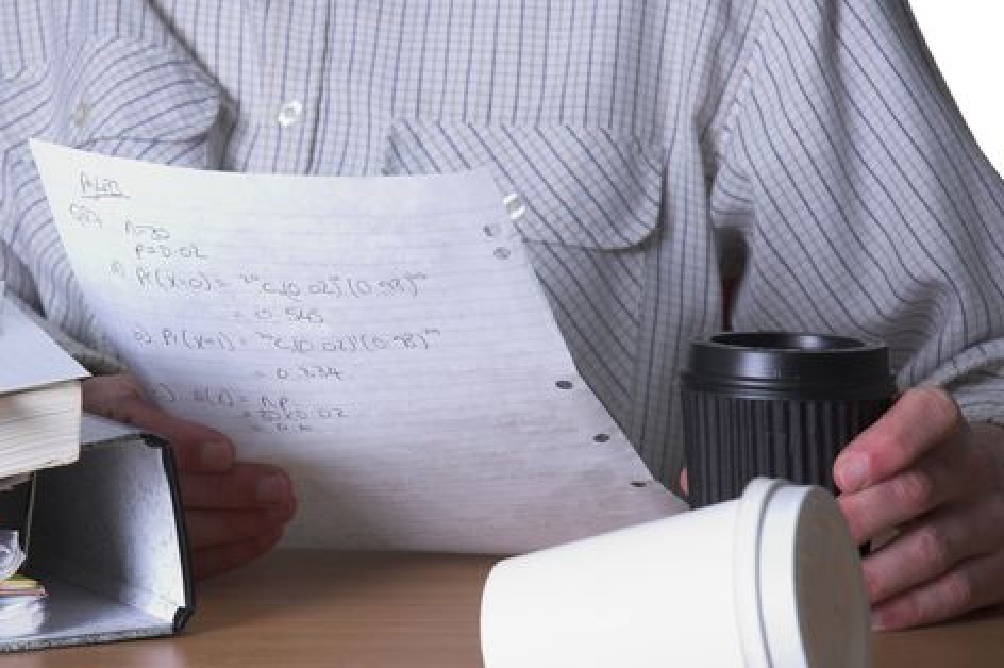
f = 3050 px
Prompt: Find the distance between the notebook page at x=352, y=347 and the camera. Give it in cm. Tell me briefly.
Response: It's 133 centimeters away.

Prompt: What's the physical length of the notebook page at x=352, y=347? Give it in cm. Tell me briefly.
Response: 32 centimeters or so.

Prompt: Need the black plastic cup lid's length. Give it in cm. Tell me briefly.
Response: Probably 8 centimeters.

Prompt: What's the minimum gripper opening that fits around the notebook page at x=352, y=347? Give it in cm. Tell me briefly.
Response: Just about 18 centimeters.

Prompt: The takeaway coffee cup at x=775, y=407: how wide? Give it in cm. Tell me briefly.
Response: Approximately 9 centimeters.

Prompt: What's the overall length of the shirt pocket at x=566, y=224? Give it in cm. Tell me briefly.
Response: around 17 centimeters

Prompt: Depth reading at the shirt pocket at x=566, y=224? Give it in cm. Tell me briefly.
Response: About 175 centimeters.

